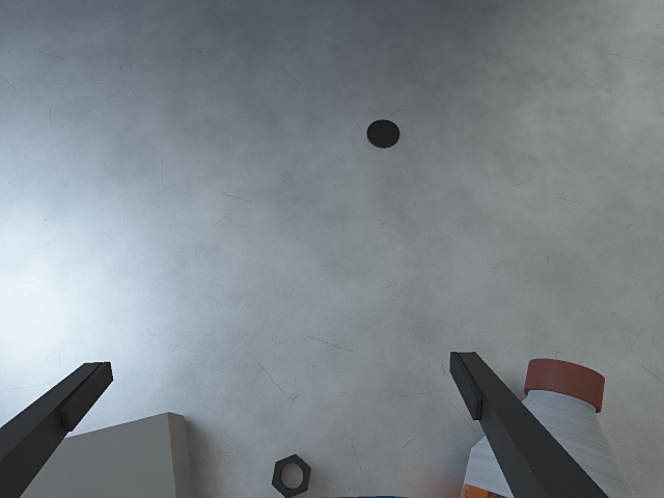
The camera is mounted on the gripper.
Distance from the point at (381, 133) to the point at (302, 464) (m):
0.191 metres
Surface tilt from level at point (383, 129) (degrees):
0 deg
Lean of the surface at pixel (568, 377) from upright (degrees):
74 deg
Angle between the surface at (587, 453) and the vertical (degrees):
57 deg
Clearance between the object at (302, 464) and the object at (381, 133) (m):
0.178 metres
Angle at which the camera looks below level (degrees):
67 deg
